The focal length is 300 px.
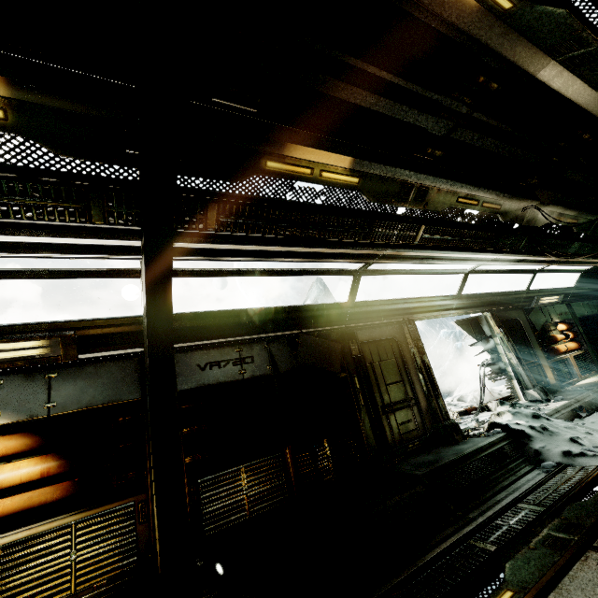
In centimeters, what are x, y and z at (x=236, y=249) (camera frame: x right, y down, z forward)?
(-83, -66, 402)

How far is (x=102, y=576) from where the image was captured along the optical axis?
3562 millimetres

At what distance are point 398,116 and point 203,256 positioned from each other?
3009mm

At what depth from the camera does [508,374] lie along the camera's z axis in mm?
8578

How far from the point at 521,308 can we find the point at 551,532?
8100mm

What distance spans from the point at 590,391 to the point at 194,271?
10529mm

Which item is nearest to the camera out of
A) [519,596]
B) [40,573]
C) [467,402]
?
[519,596]

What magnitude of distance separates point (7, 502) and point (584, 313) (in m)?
17.1

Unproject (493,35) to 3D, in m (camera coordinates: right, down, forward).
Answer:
(1.76, -2.38, 2.70)

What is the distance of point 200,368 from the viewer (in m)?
4.77

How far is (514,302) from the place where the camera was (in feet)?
31.3

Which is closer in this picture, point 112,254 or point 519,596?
point 519,596

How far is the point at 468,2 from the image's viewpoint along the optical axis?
240cm

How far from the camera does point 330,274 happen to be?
556cm

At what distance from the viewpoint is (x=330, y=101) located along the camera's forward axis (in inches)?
115

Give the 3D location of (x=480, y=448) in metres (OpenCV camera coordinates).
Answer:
(3.36, 2.76, 5.54)

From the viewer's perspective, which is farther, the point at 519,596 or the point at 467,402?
the point at 467,402

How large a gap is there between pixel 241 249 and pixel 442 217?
12.2ft

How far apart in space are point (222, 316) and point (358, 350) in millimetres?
3003

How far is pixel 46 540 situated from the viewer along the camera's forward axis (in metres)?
3.47

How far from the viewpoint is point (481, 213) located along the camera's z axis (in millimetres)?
5832

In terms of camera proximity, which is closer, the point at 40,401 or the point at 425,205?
the point at 40,401

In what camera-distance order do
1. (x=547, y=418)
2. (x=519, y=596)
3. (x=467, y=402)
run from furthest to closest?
(x=467, y=402) → (x=547, y=418) → (x=519, y=596)
